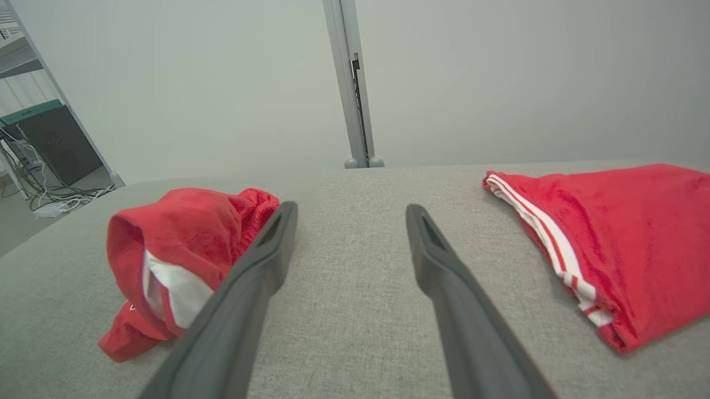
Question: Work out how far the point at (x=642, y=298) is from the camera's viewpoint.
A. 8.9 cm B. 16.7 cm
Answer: B. 16.7 cm

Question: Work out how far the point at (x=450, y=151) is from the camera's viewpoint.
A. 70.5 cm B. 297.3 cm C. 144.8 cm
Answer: A. 70.5 cm

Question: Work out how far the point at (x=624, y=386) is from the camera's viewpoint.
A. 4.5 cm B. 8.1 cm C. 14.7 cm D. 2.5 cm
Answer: C. 14.7 cm

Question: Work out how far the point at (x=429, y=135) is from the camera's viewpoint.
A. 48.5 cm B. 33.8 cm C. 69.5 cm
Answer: C. 69.5 cm

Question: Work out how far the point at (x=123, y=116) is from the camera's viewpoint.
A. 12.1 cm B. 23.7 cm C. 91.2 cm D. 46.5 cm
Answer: C. 91.2 cm

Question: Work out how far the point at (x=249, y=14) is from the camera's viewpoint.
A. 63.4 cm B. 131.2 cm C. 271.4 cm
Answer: A. 63.4 cm

